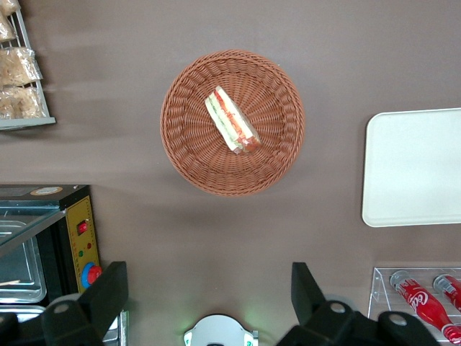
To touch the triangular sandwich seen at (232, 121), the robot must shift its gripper 1.4cm right, 9.4cm up and 37.2cm forward.
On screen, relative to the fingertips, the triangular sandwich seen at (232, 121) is higher.
